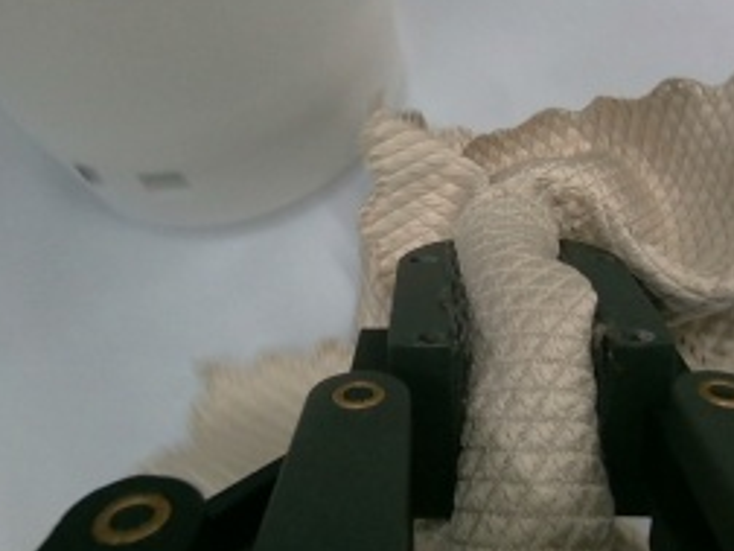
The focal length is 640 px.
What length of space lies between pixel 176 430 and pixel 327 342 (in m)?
0.03

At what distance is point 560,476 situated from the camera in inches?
2.75

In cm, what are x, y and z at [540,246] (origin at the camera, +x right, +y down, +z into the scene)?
(2.5, -0.4, 8.7)

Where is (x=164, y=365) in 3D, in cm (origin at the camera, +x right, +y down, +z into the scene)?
(-4.1, 1.8, 13.7)

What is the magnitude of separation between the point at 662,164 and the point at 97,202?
13.2 centimetres

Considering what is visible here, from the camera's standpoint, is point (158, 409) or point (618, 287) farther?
point (158, 409)

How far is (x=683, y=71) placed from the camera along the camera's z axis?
0.14 metres

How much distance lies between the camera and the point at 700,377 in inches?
2.65

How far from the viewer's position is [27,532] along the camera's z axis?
5.05 inches

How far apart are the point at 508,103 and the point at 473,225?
0.07 m

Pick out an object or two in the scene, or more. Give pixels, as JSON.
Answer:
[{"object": "cylinder", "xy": [126, 59]}]

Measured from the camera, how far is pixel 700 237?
0.295 feet

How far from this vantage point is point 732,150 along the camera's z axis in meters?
0.09

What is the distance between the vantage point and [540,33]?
157mm

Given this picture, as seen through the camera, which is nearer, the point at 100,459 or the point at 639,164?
the point at 639,164

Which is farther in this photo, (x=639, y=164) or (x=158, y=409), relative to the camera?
(x=158, y=409)

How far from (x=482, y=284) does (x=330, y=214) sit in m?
0.07

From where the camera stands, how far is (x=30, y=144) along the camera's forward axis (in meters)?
0.18
